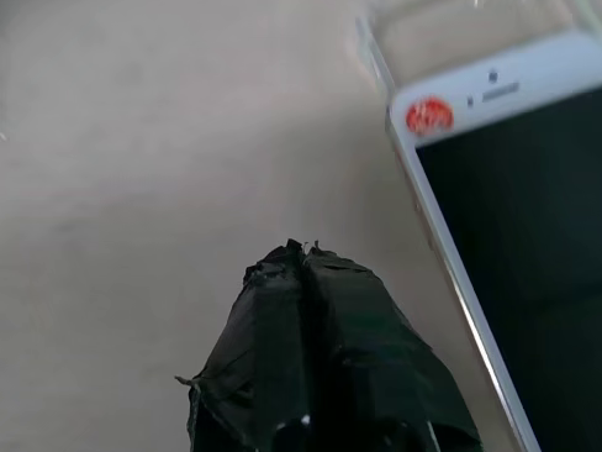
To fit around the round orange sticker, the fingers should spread 1cm.
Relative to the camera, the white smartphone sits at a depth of 12cm.
